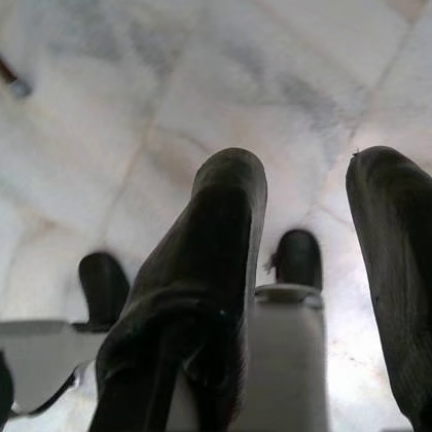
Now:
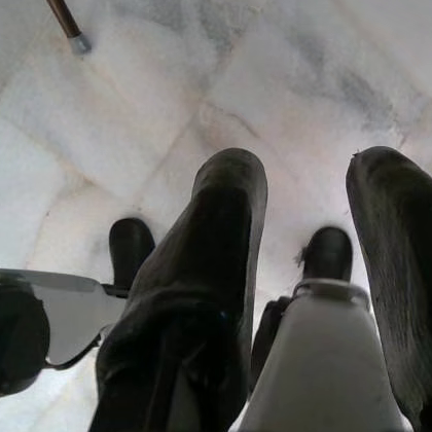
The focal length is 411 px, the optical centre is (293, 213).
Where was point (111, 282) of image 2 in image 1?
[86, 318]
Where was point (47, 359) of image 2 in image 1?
[14, 409]
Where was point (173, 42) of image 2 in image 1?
[112, 73]
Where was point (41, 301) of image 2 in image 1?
[0, 353]
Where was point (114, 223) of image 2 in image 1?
[81, 260]
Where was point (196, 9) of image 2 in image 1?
[131, 38]
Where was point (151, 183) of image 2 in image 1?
[112, 215]
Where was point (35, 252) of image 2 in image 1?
[6, 302]
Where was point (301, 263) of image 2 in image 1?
[272, 270]
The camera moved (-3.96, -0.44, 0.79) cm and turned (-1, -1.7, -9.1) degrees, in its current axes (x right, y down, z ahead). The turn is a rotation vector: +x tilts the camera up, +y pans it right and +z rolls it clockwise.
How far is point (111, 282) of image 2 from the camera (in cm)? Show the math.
Same point in image 1: (86, 318)
Lens distortion: small
With the camera's turn undone = (86, 318) rotated by (1, 1.7, 9.1) degrees = (89, 277)
Shift in x = 89 − 111 = -22 px
Pixels from centre = 89 − 293 = -204 px
Depth = (focal length × move right − pixels from centre × move ahead) / shift = (411 × (-3.96) − (-204) × 0.79) / (-22) = (-1627.56 − (-161.16)) / (-22) = -1466.4 / (-22) = 66.7 cm
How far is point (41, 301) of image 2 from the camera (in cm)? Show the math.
Same point in image 1: (0, 353)
Lens distortion: small
With the camera's turn undone = (0, 353) rotated by (1, 1.7, 9.1) degrees = (2, 296)
Shift in x = 2 − 41 = -39 px
Pixels from centre = 2 − 293 = -291 px
Depth = (focal length × move right − pixels from centre × move ahead) / shift = (411 × (-3.96) − (-291) × 0.79) / (-39) = (-1627.56 − (-229.89)) / (-39) = -1397.67 / (-39) = 35.8 cm
